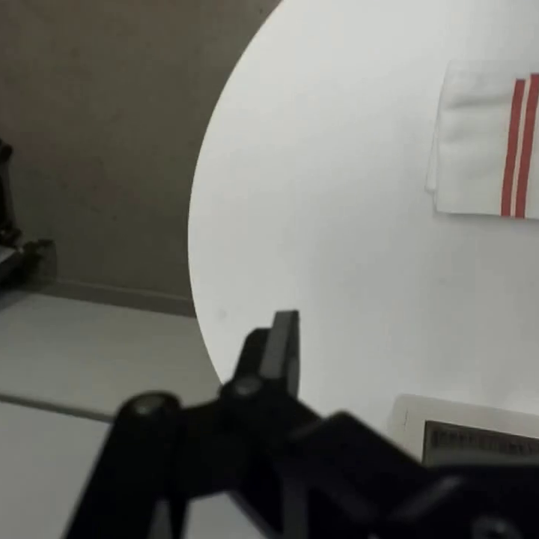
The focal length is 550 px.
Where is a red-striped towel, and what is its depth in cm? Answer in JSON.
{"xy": [531, 129], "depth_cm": 56.8}
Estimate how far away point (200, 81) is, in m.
1.434
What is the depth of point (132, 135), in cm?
152.9
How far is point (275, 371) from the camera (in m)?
0.124
